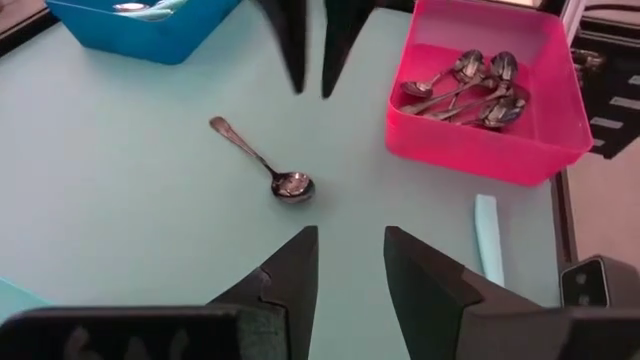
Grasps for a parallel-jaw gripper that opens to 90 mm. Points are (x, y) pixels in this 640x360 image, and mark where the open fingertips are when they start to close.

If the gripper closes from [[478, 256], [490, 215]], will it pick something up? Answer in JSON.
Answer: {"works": false, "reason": "too_narrow"}

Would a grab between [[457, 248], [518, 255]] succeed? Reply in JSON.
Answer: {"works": true}

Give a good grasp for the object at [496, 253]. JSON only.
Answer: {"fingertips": [[462, 231], [507, 239]]}

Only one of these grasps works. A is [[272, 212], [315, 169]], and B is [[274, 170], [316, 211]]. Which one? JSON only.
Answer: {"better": "A", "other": "slips"}

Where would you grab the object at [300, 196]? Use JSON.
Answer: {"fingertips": [[286, 212], [297, 166]]}

